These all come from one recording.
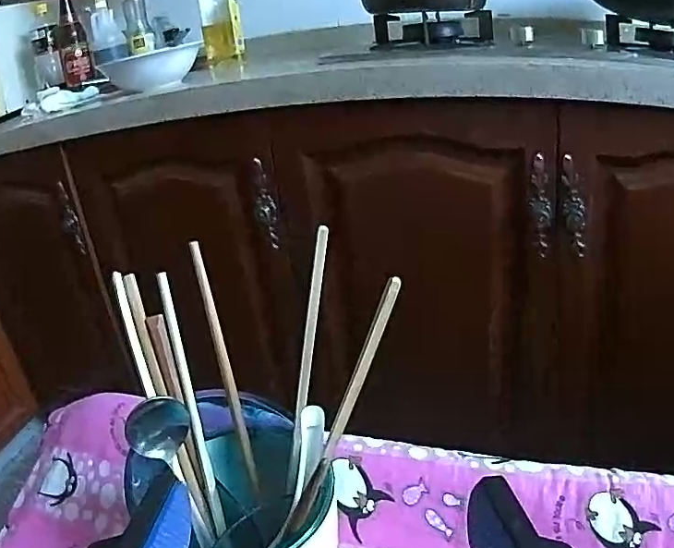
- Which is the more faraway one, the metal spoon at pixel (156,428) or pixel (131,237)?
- Pixel (131,237).
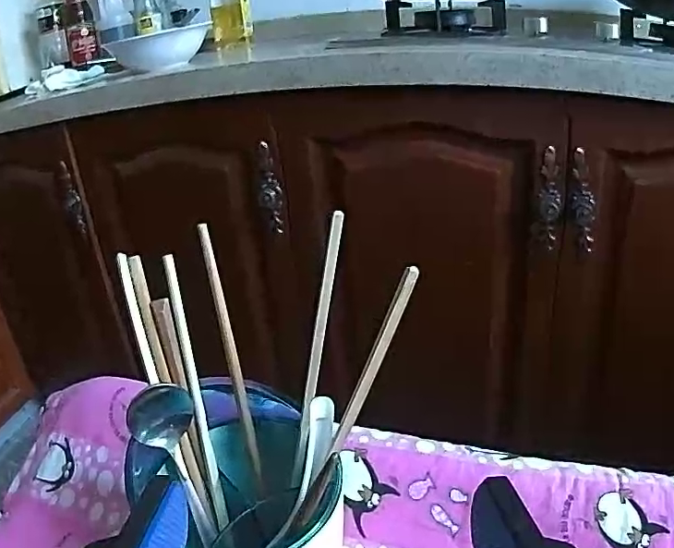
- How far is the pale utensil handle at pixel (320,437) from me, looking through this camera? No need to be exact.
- 11 inches.
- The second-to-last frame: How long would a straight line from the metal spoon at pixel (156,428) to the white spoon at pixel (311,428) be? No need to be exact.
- 4 inches.
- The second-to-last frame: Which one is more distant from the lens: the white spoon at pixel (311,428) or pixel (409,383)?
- Pixel (409,383).
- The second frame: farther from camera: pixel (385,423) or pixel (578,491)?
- Pixel (385,423).
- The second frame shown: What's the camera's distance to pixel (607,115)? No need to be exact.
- 25 inches.
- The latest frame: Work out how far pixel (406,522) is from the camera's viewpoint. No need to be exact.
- 14 inches.
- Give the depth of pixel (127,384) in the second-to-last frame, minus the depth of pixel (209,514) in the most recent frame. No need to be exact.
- 32 inches.
